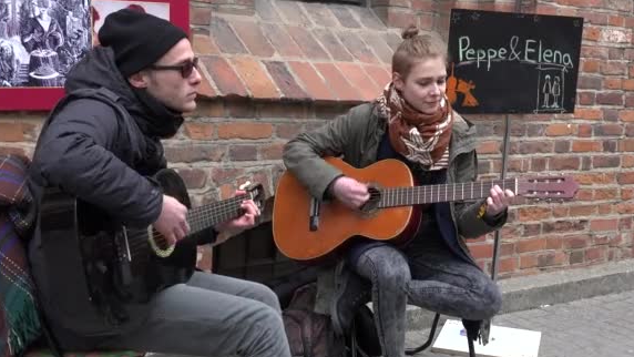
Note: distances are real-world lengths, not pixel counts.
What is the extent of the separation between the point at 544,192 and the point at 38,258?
5.78 ft

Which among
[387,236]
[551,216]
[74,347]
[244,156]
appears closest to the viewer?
[74,347]

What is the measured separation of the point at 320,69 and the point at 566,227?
2.00 m

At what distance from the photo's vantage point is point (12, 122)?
3040 mm

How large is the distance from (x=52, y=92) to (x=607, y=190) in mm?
3536

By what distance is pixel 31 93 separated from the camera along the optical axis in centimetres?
304

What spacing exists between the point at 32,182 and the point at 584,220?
3.74 meters

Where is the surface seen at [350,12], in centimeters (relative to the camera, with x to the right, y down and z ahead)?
(19, -93, 439)

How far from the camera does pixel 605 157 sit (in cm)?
500

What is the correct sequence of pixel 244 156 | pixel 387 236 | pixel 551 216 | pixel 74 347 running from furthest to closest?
pixel 551 216
pixel 244 156
pixel 387 236
pixel 74 347

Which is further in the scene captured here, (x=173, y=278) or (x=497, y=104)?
(x=497, y=104)

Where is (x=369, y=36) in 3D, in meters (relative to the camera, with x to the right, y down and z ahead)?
(0.29, -0.78, 4.30)

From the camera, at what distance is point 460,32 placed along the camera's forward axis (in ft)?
11.8

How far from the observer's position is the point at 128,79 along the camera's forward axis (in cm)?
233

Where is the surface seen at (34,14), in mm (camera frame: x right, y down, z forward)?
(-1087, -630, 3036)

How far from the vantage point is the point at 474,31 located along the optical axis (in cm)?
363

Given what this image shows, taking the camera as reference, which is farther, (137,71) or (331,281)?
(331,281)

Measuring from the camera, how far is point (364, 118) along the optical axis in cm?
333

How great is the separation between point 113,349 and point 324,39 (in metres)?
2.29

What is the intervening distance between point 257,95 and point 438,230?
102 cm

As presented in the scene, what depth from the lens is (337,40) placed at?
4.16 metres

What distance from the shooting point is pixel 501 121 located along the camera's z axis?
451 cm

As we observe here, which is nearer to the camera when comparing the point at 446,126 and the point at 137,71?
the point at 137,71
